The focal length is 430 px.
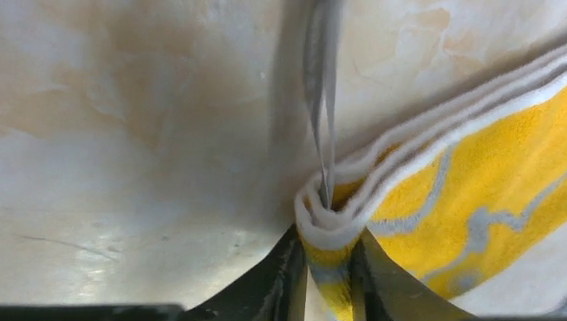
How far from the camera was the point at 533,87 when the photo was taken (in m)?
0.156

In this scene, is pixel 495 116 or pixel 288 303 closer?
pixel 288 303

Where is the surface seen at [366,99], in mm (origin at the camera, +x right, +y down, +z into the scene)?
(26, -19, 129)

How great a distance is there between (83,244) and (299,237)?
5.8cm

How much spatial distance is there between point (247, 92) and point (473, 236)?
14.7 cm

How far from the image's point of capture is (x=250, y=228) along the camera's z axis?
0.137m

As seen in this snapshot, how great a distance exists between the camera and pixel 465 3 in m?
0.126

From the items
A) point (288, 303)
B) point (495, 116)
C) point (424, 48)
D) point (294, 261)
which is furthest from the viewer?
point (495, 116)

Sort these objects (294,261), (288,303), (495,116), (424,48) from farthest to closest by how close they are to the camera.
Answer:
(495,116), (424,48), (294,261), (288,303)

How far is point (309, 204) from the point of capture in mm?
135

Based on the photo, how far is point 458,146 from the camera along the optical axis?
15.0cm

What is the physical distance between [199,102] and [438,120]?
8.5 cm

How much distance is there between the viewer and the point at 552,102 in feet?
0.539

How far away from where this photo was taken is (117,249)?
116 millimetres

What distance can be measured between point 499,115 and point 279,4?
0.327 ft

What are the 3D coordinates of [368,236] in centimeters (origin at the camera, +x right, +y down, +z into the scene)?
(2.6, 2.3, 12.8)

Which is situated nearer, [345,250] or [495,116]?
[345,250]

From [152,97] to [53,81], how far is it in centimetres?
1.9

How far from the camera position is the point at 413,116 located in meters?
0.146

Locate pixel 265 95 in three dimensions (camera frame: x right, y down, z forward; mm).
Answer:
(-4, -16, 110)

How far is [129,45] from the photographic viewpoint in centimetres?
8.8

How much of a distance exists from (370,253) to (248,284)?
36 mm

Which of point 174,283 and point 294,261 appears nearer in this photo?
point 294,261
